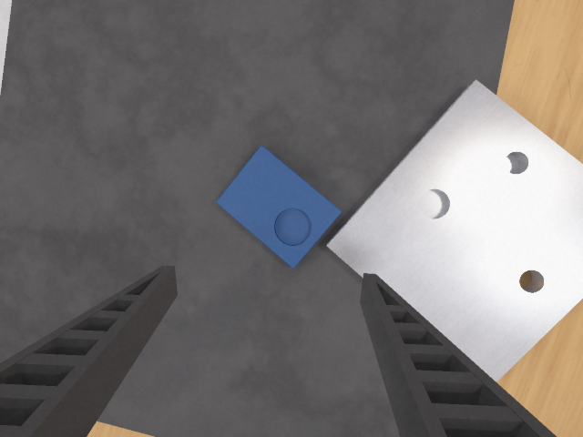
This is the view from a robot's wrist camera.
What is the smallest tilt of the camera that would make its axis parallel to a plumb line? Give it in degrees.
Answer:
about 7 deg
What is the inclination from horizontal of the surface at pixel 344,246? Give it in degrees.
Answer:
about 0 deg
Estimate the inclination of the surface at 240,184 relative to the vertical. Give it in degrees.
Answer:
about 90 deg
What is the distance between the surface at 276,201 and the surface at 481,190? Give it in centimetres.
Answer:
about 13 centimetres
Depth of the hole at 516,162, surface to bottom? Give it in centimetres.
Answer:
about 1 centimetre
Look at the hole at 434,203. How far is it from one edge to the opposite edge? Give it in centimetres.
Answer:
about 2 centimetres
